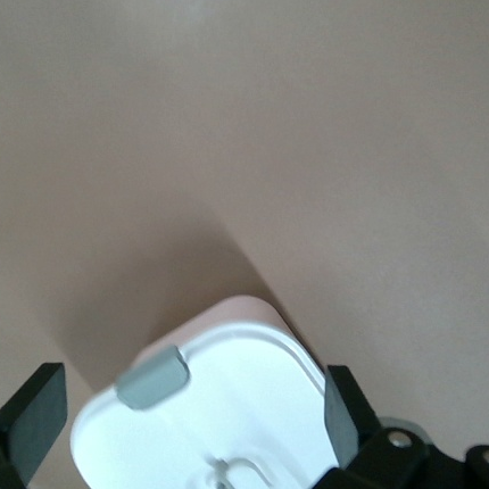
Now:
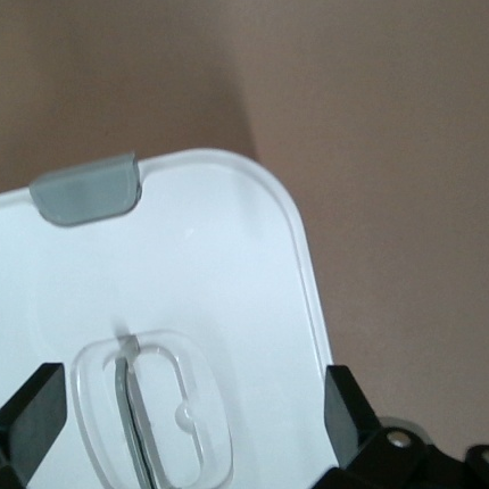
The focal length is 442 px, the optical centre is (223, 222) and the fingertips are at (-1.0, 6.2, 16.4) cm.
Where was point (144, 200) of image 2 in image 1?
[194, 376]
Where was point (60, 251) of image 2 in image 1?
[151, 425]
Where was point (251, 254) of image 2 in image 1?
[276, 383]
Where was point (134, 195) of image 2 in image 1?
[185, 374]
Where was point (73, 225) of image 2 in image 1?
[153, 406]
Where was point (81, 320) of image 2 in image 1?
[180, 462]
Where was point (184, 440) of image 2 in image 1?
out of view
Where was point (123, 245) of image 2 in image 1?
[190, 407]
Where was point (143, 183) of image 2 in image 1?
[189, 365]
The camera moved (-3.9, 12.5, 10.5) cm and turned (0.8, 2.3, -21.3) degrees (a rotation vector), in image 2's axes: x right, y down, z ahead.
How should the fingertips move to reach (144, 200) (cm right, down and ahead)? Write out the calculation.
In image 1: (194, 376)
Lens distortion: small
With the camera's turn undone = (194, 376) rotated by (-0.8, -2.3, 21.3) degrees = (121, 359)
Disparity in y = 359 − 200 = 159 px
Pixels from centre = 359 − 222 = 137 px
Depth = (focal length × move down − pixels from centre × move ahead) ÷ disparity = (442 × 12.5 − 137 × 10.5) ÷ 159 = (5525 − 1438.5) ÷ 159 = 4086.5 ÷ 159 = 25.7 cm
Right of the camera = (x − centre x) × depth ÷ focal length = (144 − 223) × 25.7 ÷ 442 = -4.6 cm
Down from the camera = (y − centre y) × depth ÷ focal length = (200 − 222) × 25.7 ÷ 442 = -1.3 cm
Offset = (right, down, depth) − fingertips = (-4.6, -1.3, 25.7) − (-1.0, 6.2, 16.4) = (-3.6, -7.5, 9.3) cm
Between the fingers? no
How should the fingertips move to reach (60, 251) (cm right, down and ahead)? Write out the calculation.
In image 1: (151, 425)
Lens distortion: small
With the camera's turn undone = (151, 425) rotated by (-0.8, -2.3, 21.3) degrees = (61, 391)
Disparity in y = 391 − 251 = 140 px
Pixels from centre = 391 − 222 = 169 px
Depth = (focal length × move down − pixels from centre × move ahead) ÷ disparity = (442 × 12.5 − 169 × 10.5) ÷ 140 = (5525 − 1774.5) ÷ 140 = 3750.5 ÷ 140 = 26.8 cm
Right of the camera = (x − centre x) × depth ÷ focal length = (60 − 223) × 26.8 ÷ 442 = -9.9 cm
Down from the camera = (y − centre y) × depth ÷ focal length = (251 − 222) × 26.8 ÷ 442 = 1.8 cm
Offset = (right, down, depth) − fingertips = (-9.9, 1.8, 26.8) − (-1.0, 6.2, 16.4) = (-8.9, -4.4, 10.4) cm
Between the fingers? no
